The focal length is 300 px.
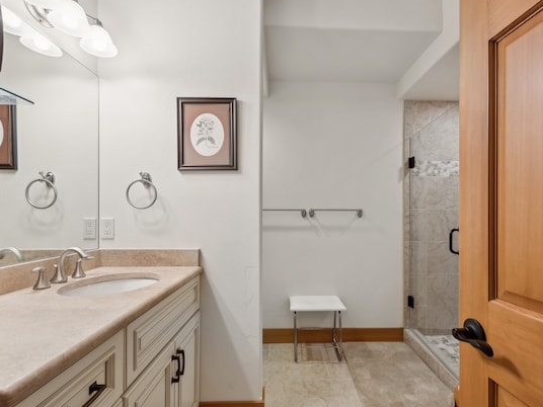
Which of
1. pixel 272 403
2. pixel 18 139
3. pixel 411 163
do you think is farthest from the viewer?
pixel 411 163

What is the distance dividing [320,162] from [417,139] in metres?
0.92

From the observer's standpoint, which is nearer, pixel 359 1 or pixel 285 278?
pixel 359 1

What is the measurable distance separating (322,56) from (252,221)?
1.48 m

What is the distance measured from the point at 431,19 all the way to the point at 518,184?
1856mm

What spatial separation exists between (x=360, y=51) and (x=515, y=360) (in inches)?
86.4

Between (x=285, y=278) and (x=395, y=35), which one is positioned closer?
(x=395, y=35)

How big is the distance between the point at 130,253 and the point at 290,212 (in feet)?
4.66

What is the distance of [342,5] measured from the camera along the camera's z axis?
6.46ft

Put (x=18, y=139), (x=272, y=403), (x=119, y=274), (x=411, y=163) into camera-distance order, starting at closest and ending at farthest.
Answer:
1. (x=18, y=139)
2. (x=119, y=274)
3. (x=272, y=403)
4. (x=411, y=163)

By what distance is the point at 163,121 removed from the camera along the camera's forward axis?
177 cm

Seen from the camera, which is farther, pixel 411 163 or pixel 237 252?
pixel 411 163

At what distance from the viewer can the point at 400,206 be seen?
8.93ft

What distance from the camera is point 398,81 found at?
268 centimetres

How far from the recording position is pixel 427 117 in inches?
107

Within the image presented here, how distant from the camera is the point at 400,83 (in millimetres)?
2647

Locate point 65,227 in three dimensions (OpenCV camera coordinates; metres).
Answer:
(-1.04, 0.12, 1.58)

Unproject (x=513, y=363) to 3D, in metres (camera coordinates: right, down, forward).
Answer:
(0.55, 0.36, 0.64)

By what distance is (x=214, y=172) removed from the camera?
68.5 inches

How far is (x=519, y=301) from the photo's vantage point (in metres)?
0.64

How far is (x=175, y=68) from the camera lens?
175 cm

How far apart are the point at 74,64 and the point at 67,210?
30.2 inches

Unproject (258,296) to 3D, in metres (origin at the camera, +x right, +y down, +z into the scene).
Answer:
(-0.07, 0.54, 1.72)
